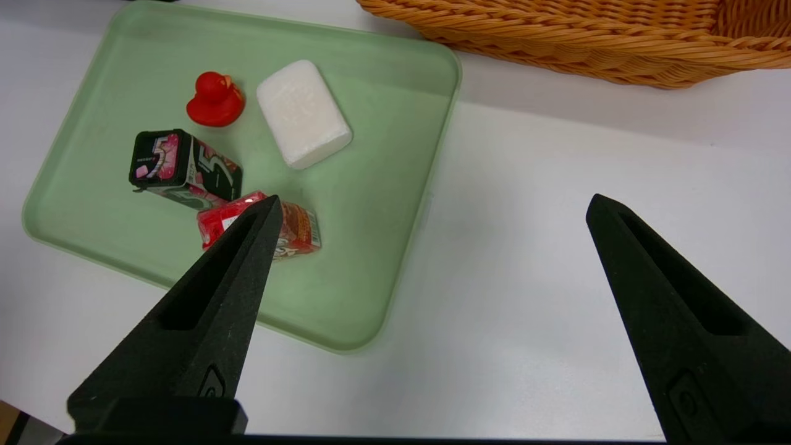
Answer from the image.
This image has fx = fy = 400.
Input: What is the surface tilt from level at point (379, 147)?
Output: ~0°
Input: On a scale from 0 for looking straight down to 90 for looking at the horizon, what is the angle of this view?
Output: ~18°
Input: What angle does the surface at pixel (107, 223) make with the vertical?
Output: ~90°
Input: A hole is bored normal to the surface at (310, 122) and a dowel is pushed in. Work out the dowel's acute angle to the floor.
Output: ~90°
